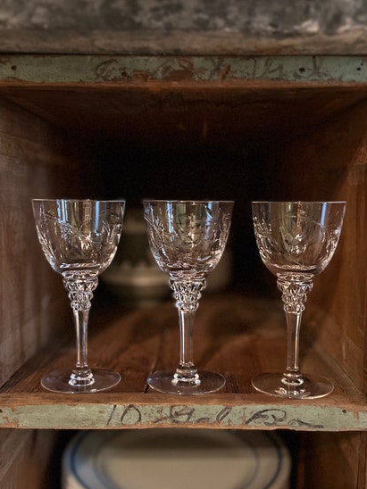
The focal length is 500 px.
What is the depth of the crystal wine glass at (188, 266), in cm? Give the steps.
Opposite edges: (189, 200), (185, 395)
Physical size ≈ 21.6 cm
Apparent size = √((189 - 185)² + (395 - 200)²) = 195 px
Depth = focal length · physical size / apparent size = 500 · 21.6 / 195 = 55.4 cm
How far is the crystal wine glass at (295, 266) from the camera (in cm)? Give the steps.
Opposite edges: (299, 201), (299, 399)
Physical size ≈ 21.7 cm
Apparent size = 399 - 201 = 198 px
Depth = focal length · physical size / apparent size = 500 · 21.7 / 198 = 54.8 cm
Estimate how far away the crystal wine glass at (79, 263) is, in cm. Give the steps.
Opposite edges: (78, 199), (78, 393)
Physical size ≈ 21.5 cm
Apparent size = 393 - 199 = 194 px
Depth = focal length · physical size / apparent size = 500 · 21.5 / 194 = 55.4 cm
